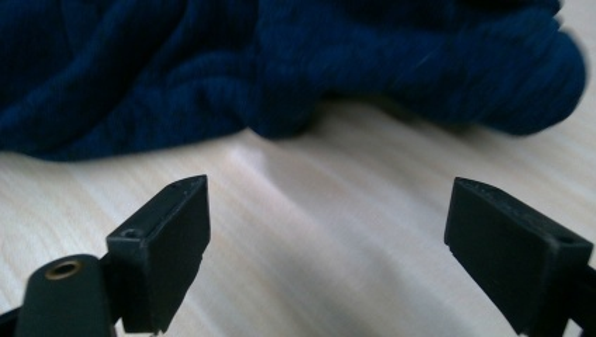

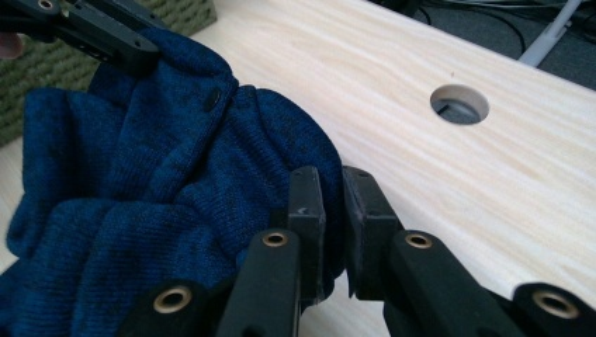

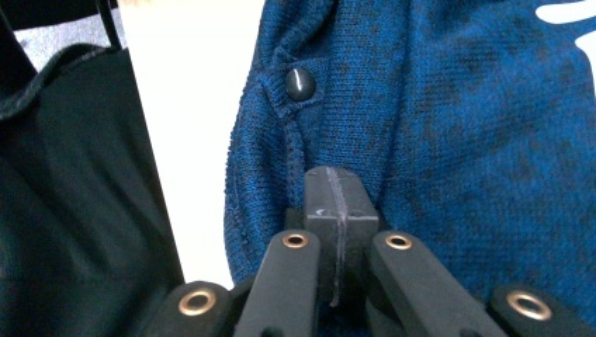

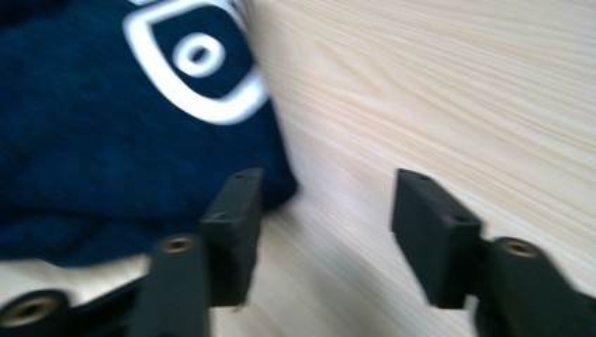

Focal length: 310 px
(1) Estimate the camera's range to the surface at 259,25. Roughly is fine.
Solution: The camera is separated from the surface at 259,25 by 23 centimeters.
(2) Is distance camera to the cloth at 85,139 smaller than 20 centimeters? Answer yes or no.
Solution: Yes
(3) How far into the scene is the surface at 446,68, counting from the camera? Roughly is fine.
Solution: The surface at 446,68 sits 19 centimeters from the camera.
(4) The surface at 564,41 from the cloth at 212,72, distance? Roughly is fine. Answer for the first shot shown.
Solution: The direct distance between the surface at 564,41 and the cloth at 212,72 works out to 15 centimeters.
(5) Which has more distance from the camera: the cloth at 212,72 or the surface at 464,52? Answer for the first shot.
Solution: From the camera's viewpoint, the farther of the surface at 464,52 and the cloth at 212,72 is the cloth at 212,72.
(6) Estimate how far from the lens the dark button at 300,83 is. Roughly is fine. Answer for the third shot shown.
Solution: Measured from the camera, the dark button at 300,83 is 13 centimeters away.
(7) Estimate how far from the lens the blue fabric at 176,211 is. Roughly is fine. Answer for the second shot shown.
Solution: The blue fabric at 176,211 sits 11 centimeters from the camera.
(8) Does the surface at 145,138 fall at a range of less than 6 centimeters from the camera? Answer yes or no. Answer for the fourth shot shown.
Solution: No
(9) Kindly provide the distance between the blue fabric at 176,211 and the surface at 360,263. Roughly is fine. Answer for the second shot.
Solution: The surface at 360,263 lies at a distance from the blue fabric at 176,211 of about 7 centimeters.
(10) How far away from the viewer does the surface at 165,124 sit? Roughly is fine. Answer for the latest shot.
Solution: The range from the camera to the surface at 165,124 is 10 centimeters.
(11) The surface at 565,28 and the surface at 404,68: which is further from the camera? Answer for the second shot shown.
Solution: Of the surface at 565,28 and the surface at 404,68, the more distant from the viewpoint is the surface at 565,28.
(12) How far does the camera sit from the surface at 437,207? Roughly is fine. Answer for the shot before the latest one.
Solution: The distance between the lens and the surface at 437,207 is 10 centimeters.
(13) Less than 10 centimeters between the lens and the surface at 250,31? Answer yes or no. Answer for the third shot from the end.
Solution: No
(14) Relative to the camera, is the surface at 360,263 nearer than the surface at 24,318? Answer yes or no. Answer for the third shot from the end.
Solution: Yes
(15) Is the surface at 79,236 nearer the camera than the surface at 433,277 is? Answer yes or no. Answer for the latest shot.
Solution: No
